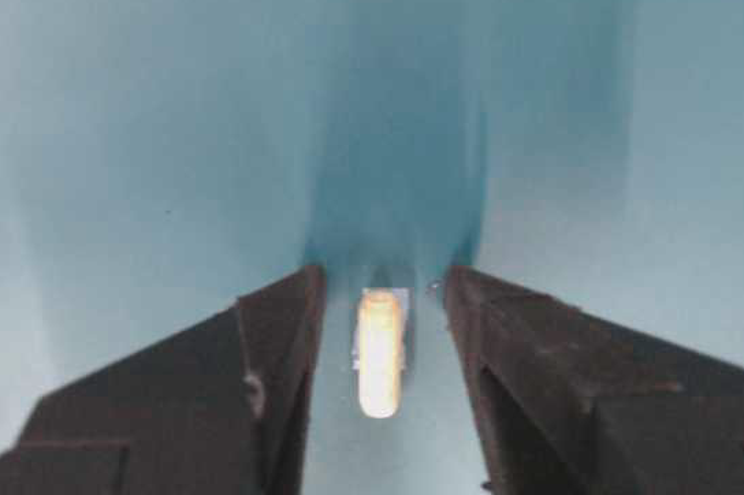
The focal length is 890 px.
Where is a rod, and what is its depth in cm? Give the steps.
Location: (380, 353)
Edge pixels: (376, 417), (381, 288)
Size in pixels = sqrt((381 - 376)^2 + (417 - 288)^2) = 129 px
Actual size: about 2.4 cm
Depth = focal length * actual size / size in pixels = 890 * 2.4 / 129 = 16.6 cm
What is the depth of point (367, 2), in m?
0.15
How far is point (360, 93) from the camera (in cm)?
15.1
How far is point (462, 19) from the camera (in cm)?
14.8
